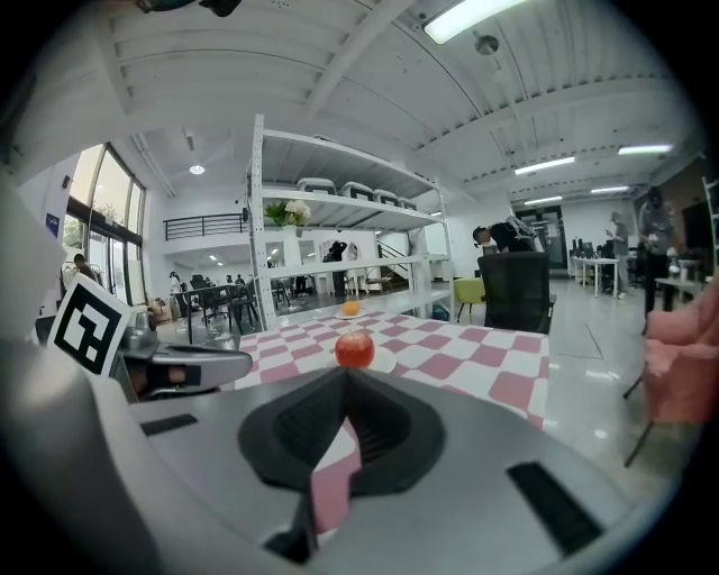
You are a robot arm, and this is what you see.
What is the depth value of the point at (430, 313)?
Close to 2.32 metres.

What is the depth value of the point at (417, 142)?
Close to 2.13 metres.

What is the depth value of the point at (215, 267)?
Close to 4.89 metres.

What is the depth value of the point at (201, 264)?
Close to 4.61 metres.

